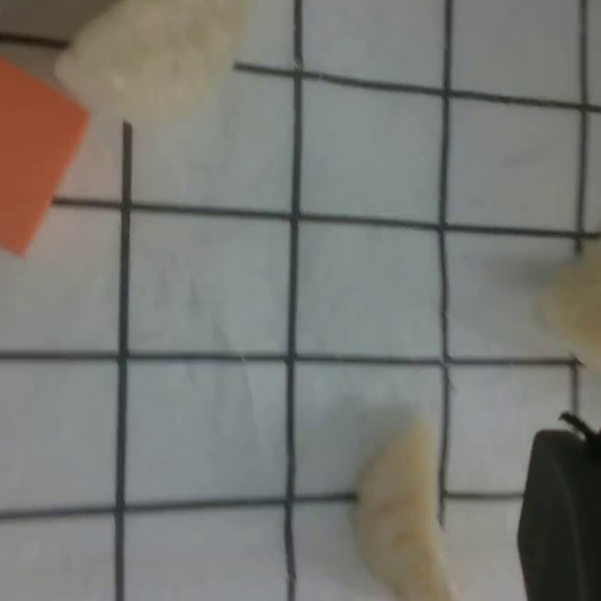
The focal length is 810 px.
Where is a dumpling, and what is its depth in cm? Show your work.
Pixel: (395, 518)
Endpoints: (355, 522), (438, 510)
Apparent span = √((438 − 355)² + (522 − 510)²) = 84 px
Real span ≈ 2.5 cm
Distance from the camera = focal length × real span ÷ apparent span = 810 × 2.5 ÷ 84 = 24.1 cm
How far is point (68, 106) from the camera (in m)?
0.190
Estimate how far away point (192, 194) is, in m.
0.230
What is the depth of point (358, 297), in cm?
24.4
